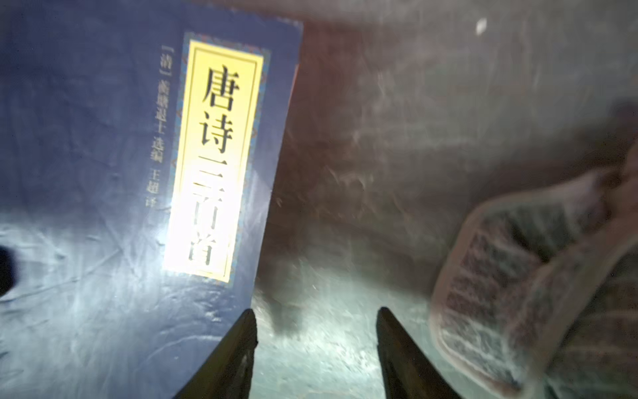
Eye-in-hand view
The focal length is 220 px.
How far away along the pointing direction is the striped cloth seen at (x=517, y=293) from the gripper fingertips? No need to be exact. About 32 millimetres
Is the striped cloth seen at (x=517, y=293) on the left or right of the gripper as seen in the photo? Right
